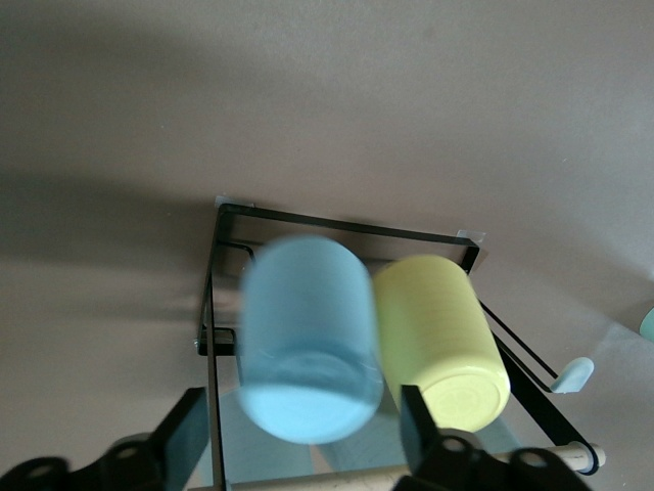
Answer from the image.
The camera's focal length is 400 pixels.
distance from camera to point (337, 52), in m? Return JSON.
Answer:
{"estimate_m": 0.258}
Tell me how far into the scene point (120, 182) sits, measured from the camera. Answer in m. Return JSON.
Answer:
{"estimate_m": 0.256}
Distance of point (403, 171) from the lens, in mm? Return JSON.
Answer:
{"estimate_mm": 315}
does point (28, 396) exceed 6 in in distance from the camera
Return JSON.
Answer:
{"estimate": true}
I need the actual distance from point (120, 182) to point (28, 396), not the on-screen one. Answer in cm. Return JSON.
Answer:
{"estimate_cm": 19.9}
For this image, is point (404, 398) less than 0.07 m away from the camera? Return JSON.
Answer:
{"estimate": false}
